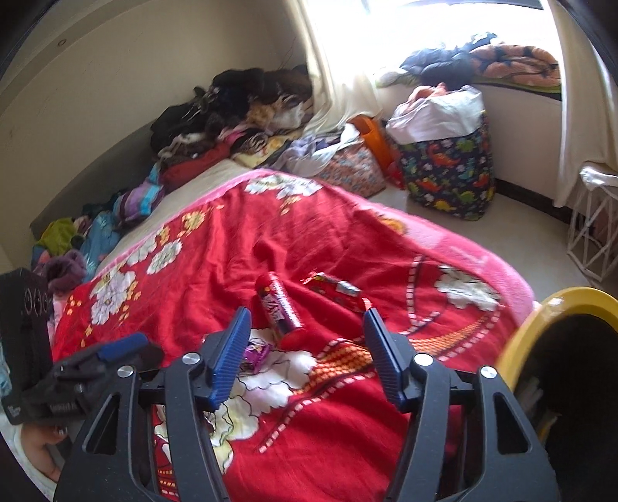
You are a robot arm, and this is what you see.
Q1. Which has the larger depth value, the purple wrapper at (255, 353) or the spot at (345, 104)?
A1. The spot at (345, 104).

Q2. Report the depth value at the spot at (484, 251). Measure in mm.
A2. 247 mm.

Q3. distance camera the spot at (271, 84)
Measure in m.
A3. 1.325 m.

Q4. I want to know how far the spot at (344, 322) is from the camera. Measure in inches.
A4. 8.6 in.

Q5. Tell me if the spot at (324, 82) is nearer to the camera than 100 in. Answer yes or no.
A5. Yes.

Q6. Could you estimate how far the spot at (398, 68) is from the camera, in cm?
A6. 114.0 cm.

